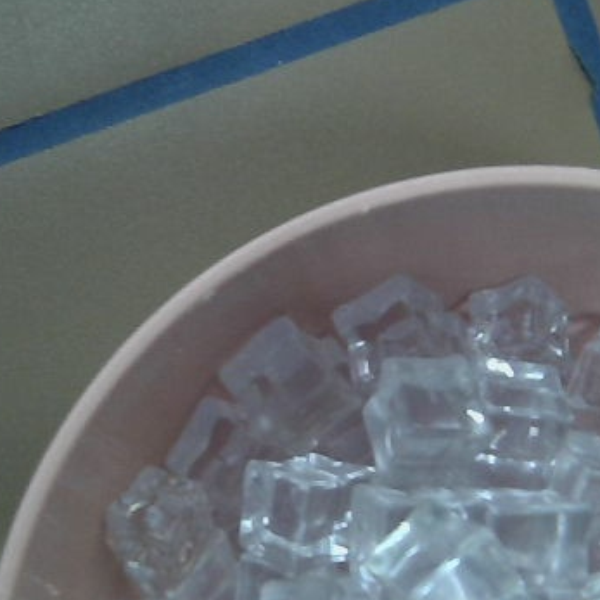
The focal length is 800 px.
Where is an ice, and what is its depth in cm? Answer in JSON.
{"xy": [517, 320], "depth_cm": 19.2}
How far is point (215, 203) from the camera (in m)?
0.240
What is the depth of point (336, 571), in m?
0.187
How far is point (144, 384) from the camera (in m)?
0.156
